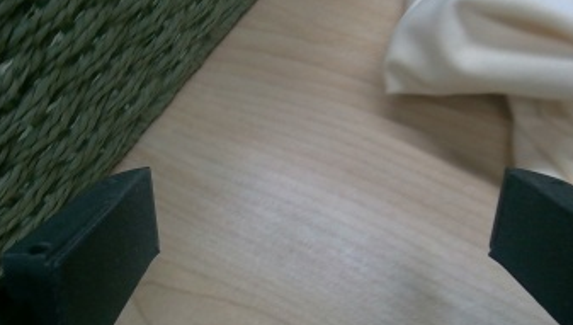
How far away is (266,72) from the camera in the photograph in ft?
0.558

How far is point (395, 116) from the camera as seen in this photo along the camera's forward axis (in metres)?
0.156

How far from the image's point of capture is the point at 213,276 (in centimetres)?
13.1

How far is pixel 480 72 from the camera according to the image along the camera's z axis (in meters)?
0.115

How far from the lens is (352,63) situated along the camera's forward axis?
170 millimetres

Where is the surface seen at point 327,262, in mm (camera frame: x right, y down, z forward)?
(14, 35, 131)

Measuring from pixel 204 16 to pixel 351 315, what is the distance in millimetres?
131

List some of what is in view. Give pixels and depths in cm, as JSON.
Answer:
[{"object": "cloth", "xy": [527, 46], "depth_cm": 10.5}]

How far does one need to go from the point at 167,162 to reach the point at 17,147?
0.054m

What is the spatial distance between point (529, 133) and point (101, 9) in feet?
0.489

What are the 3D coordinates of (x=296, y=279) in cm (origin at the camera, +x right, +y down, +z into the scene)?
(0.4, 4.1, 12.9)

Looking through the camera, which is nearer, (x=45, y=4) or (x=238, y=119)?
(x=45, y=4)

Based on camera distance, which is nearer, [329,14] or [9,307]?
[9,307]

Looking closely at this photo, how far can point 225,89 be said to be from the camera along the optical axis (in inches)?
6.56

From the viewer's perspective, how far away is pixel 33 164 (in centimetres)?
11.3

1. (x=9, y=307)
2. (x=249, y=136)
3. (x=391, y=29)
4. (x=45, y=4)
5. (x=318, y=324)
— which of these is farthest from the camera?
(x=391, y=29)

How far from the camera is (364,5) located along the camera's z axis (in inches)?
7.36
